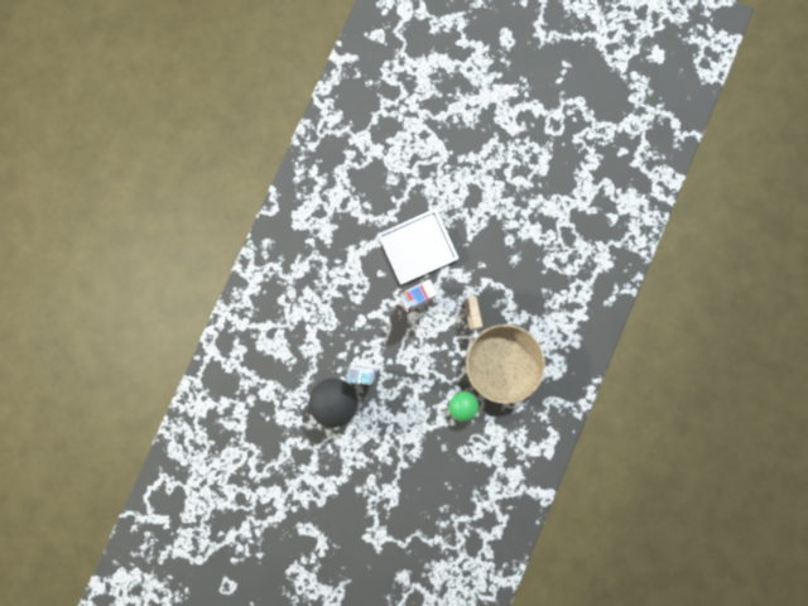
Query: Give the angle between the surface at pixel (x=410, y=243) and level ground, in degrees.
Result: 0°
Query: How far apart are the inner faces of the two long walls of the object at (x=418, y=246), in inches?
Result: 2.9 inches
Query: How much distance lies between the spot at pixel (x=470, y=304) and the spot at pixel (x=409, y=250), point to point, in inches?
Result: 4.9 inches
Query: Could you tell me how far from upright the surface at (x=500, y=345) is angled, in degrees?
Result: 90°
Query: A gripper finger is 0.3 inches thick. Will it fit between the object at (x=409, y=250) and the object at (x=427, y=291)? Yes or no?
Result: yes
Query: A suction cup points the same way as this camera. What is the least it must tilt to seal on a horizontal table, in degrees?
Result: 4°
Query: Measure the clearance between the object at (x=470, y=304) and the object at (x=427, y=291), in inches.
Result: 1.7 inches
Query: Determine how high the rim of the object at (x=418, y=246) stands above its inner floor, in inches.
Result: 0.3 inches
